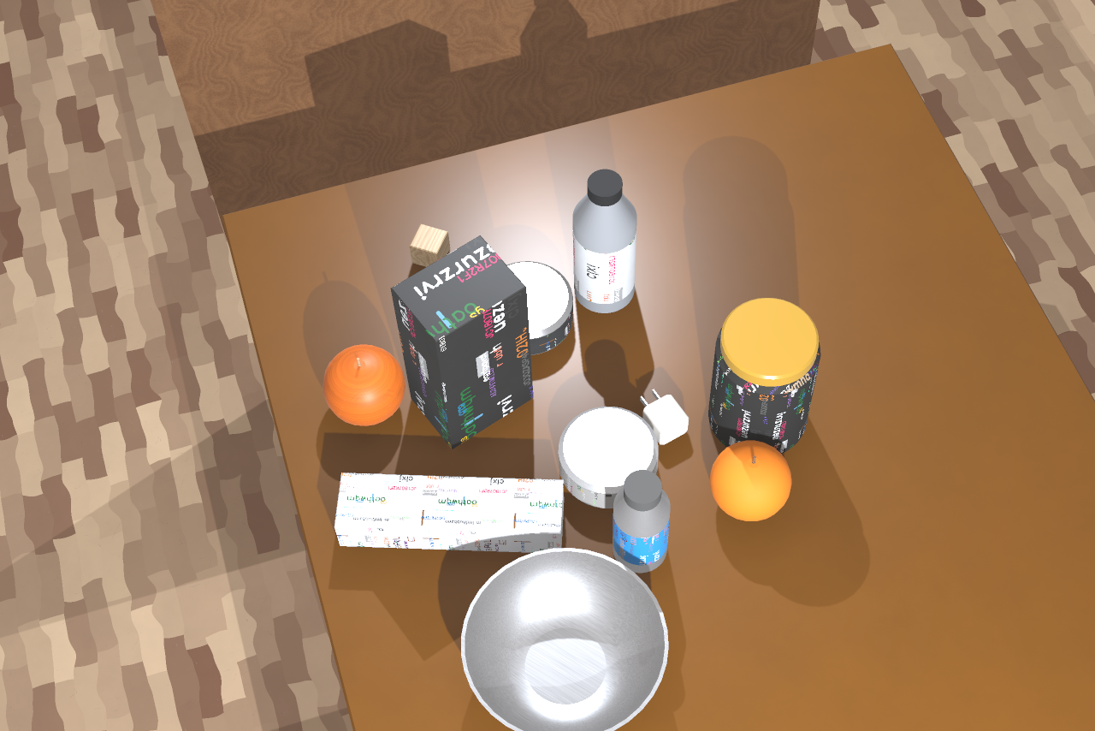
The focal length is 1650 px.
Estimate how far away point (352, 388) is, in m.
1.407
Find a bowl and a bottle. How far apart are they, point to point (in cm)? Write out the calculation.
Bowl: at (565, 643), depth ~ 133.9 cm
Bottle: at (604, 245), depth ~ 142.5 cm
Difference in the image plane ~ 33.0 cm
Depth difference = 142.5 - 133.9 = 8.6 cm
Straight-line distance = sqrt(difference in the image plane**2 + depth difference**2) = sqrt(33.0**2 + 8.6**2) = 34.1 cm
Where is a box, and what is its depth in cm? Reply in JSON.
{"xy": [465, 341], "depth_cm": 132.3}
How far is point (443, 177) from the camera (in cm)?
160.3
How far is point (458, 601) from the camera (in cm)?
136.6
